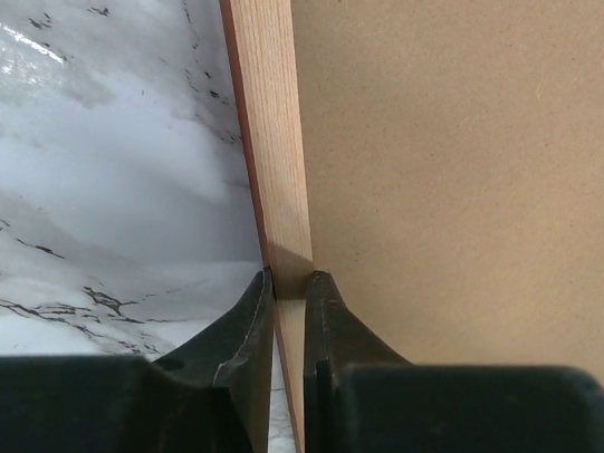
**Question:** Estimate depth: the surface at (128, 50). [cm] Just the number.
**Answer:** 11.4

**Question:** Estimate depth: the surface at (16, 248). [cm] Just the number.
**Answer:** 13.2

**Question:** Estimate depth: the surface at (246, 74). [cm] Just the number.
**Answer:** 11.1

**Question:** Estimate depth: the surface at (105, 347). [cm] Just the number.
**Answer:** 16.1

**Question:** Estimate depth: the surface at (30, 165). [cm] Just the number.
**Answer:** 12.1

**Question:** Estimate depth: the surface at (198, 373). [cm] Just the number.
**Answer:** 6.9

